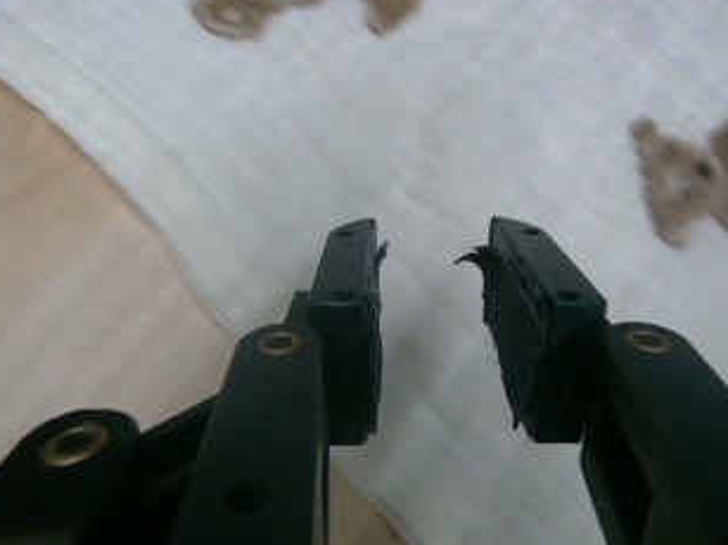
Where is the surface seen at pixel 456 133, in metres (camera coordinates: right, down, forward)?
(0.028, -0.041, 0.151)

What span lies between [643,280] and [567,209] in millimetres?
29

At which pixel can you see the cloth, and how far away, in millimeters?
[487,117], 154 millimeters

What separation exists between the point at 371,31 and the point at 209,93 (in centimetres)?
5.4

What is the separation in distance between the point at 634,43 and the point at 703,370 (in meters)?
0.142

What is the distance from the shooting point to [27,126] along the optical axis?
0.481 feet

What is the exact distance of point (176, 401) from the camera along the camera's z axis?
4.89 inches

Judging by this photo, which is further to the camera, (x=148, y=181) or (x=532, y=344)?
(x=148, y=181)

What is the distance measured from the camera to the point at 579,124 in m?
0.154

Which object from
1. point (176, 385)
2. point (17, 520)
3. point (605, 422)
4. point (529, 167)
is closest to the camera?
point (17, 520)

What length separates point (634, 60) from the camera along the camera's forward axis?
16.3 centimetres

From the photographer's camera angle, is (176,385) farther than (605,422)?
Yes

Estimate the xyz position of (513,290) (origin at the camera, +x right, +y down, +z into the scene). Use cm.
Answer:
(2.7, 0.3, 9.1)

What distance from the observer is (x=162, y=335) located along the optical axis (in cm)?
12.9

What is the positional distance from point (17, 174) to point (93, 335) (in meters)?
0.051

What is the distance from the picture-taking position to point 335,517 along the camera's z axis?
11.7 centimetres

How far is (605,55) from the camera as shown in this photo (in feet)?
0.535

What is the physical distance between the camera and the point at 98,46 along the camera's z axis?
0.156 metres
